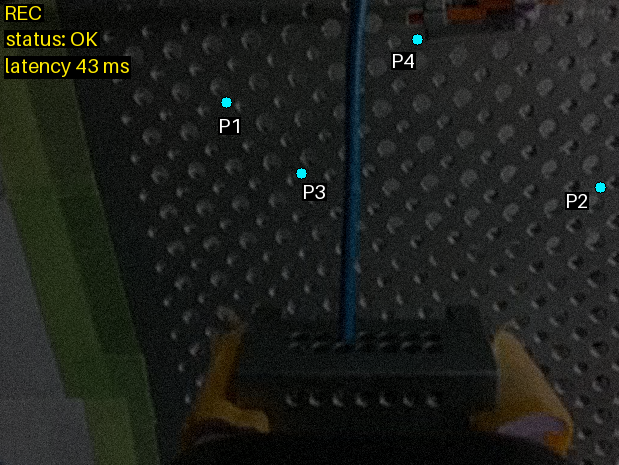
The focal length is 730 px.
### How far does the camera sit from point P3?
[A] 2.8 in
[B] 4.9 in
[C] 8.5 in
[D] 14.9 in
D

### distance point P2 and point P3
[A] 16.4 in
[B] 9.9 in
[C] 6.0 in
C

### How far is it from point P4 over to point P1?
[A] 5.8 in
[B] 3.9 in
B

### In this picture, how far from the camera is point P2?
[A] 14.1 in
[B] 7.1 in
A

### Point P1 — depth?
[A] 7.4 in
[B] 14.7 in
B

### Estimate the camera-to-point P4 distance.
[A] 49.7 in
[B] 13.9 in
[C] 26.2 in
B

